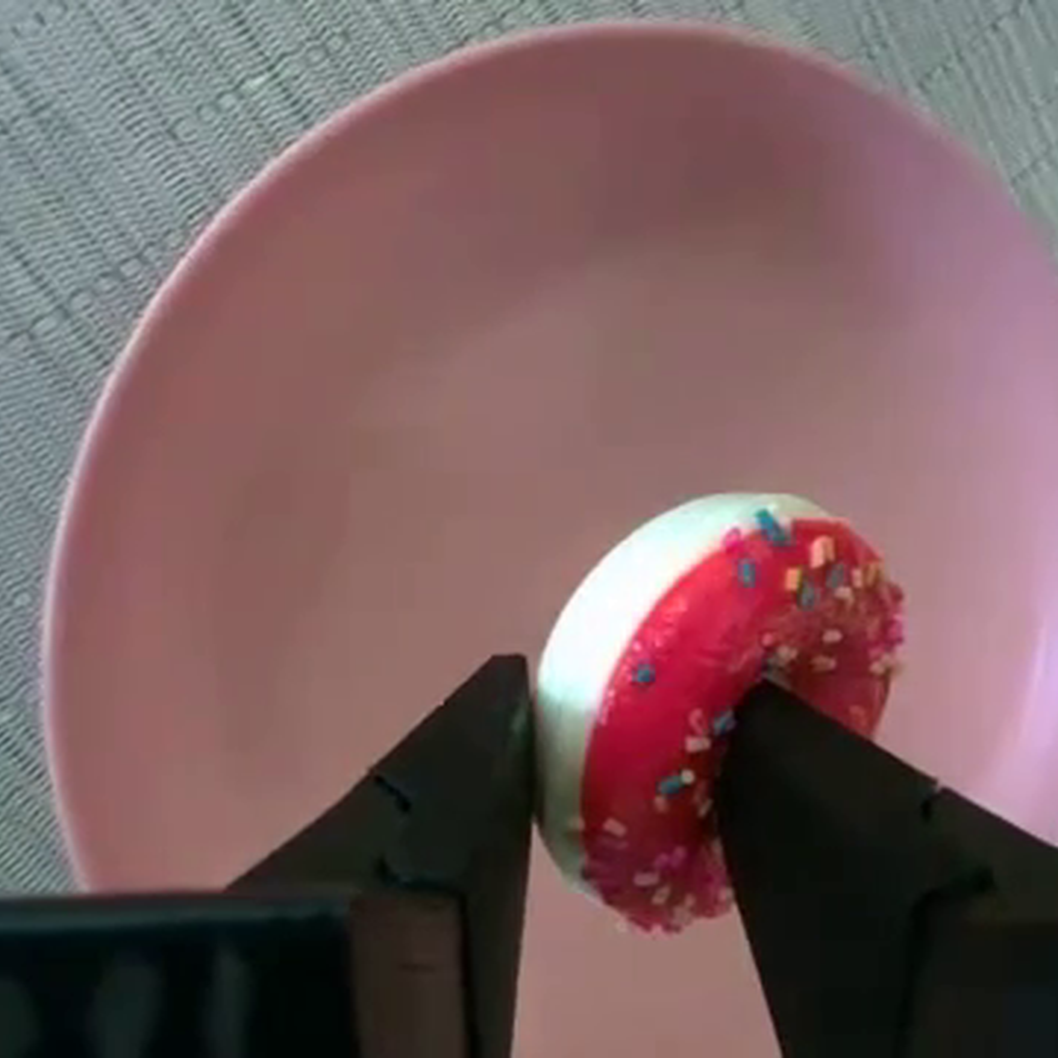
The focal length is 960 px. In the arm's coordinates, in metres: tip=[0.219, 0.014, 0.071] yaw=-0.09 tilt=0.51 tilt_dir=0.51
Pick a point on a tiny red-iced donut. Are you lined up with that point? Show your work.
Tiny red-iced donut: at (662, 683)
Going straight down, the gripper lands at: (437, 618)
Gap right in the picture ≈ -0.008 m, ignoring height (the point only appears right of the landing spot because of the viewpoint)
Gap up in the picture ≈ 0.007 m, ignoring height (the point only appears below the landing spot because of the viewpoint)
Picture right, in the arm's axes = (cos(yaw), sin(yaw)) = (cos(-0.09), sin(-0.09)) = (0.996, -0.090)
Picture up, in the arm's axes = (-sin(yaw), cos(yaw)) = (0.090, 0.996)
Move = gap right * picture right + gap up * picture up = -0.008 * (0.996, -0.090) + 0.007 * (0.090, 0.996) = (-0.007, 0.008) m
Goal = tip + move = (0.219, 0.014) + (-0.007, 0.008) = (0.212, 0.022) m
Length of the move = sqrt((-0.007)^2 + 0.008^2) = 0.011 m
Lined up (within 0.02 m)? 0.011 < 0.02, so yes
